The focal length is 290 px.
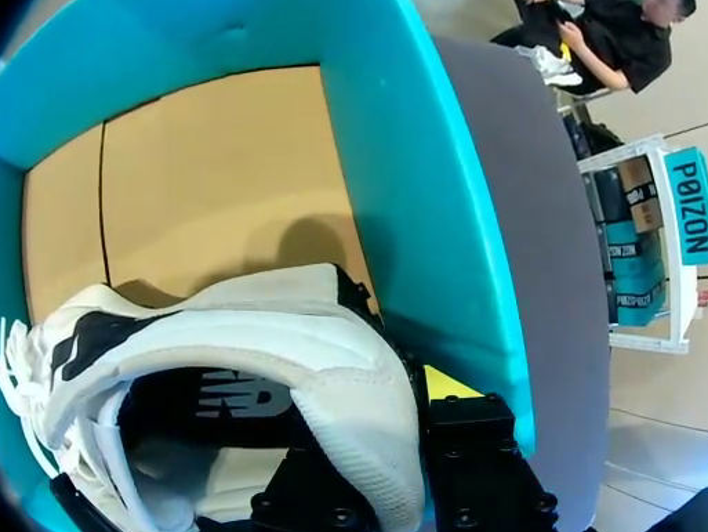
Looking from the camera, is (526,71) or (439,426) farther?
(526,71)

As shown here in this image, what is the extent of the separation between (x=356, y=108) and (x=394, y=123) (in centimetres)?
5.0

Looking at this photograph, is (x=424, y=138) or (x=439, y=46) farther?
(x=439, y=46)

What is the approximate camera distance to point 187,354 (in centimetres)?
7.1

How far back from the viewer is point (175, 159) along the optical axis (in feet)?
0.60

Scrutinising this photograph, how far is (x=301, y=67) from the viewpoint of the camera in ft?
0.67

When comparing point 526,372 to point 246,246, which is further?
point 246,246

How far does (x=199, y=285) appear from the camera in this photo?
187 mm

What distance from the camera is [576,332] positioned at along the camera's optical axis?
26.9 cm

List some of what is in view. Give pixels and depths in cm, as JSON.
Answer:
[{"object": "white shoe", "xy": [290, 337], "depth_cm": 7.5}]

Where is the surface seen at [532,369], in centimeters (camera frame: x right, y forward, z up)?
(18.3, 25.1, -11.2)

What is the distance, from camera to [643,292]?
2.288ft

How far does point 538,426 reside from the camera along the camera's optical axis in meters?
0.25

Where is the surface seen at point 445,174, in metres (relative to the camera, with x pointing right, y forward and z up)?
(0.031, 0.094, 0.032)

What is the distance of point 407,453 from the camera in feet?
0.21

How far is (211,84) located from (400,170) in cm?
19.0

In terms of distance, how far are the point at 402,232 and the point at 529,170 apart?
222mm

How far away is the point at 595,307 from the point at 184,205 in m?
0.46
